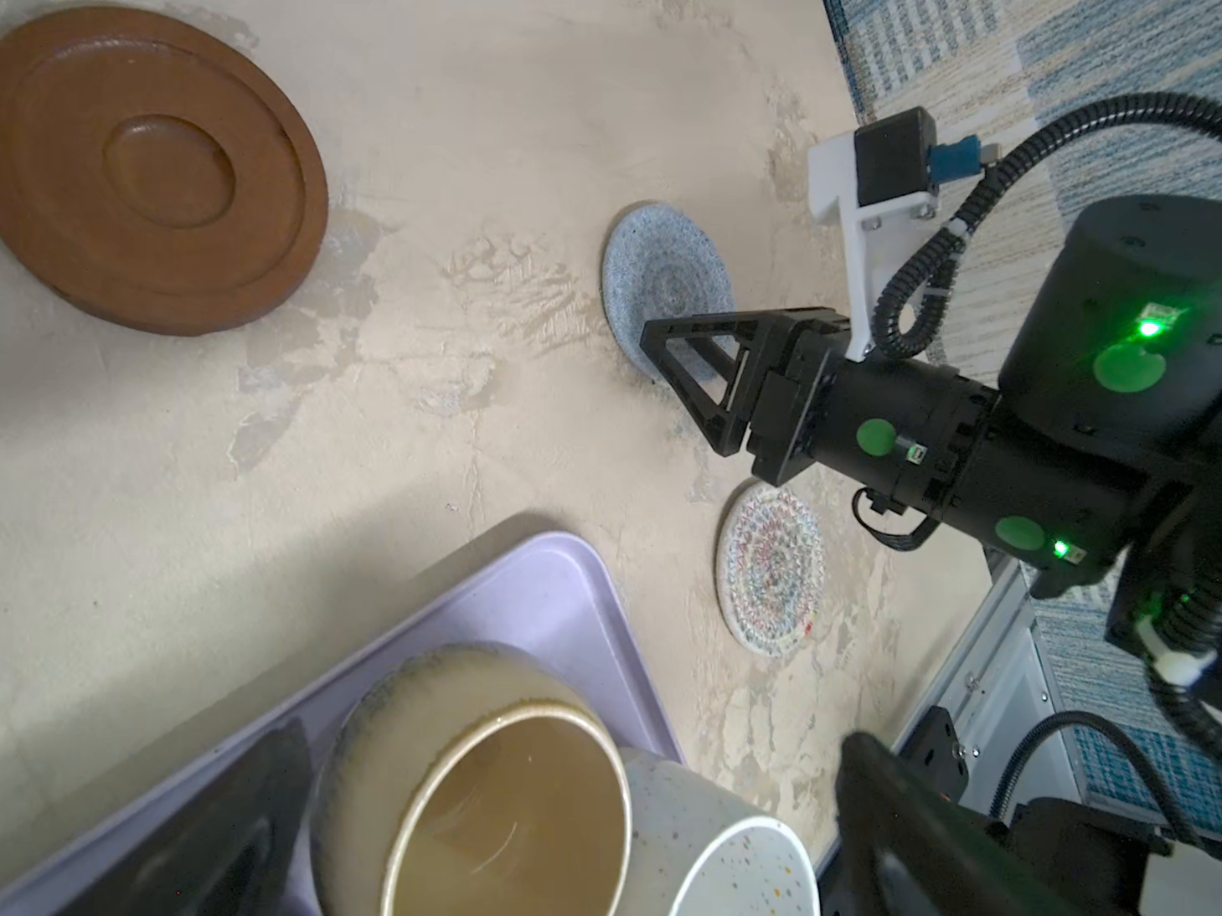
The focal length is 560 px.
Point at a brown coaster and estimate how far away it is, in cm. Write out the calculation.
Location: (141, 161)
Endpoints: (48, 283), (238, 53)
Apparent span = sqrt((238 - 48)**2 + (283 - 53)**2) = 298 px
Real span ~ 10.8 cm
Depth = focal length * real span / apparent span = 560 * 10.8 / 298 = 20.3 cm
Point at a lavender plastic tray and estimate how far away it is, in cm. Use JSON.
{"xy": [538, 604], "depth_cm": 27.7}
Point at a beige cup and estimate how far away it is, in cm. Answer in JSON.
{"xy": [471, 817], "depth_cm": 23.4}
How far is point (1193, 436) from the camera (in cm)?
17.5
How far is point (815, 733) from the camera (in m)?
0.386
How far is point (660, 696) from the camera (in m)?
0.317
